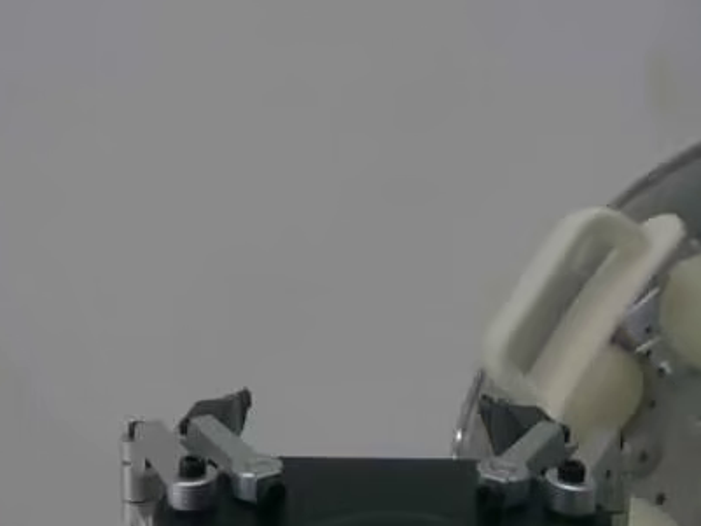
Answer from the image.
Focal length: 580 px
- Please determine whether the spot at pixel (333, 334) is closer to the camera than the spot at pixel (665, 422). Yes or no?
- No
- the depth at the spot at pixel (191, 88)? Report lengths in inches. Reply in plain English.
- Seen from the camera, the spot at pixel (191, 88) lies at a depth of 23.9 in.
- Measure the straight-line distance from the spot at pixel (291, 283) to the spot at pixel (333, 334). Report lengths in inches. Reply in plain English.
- The straight-line distance between the spot at pixel (291, 283) and the spot at pixel (333, 334) is 2.9 in.
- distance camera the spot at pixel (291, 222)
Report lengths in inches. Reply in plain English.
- From the lens, the spot at pixel (291, 222) is about 25.3 in away.
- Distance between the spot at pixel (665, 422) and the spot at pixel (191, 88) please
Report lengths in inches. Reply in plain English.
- distance from the spot at pixel (665, 422) to the spot at pixel (191, 88) is roughly 20.7 in
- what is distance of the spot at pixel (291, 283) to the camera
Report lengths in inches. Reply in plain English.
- From the viewpoint of this photo, the spot at pixel (291, 283) is 25.4 in away.
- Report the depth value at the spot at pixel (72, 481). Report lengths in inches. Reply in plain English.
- Along the camera's viewing axis, the spot at pixel (72, 481) is 24.4 in out.
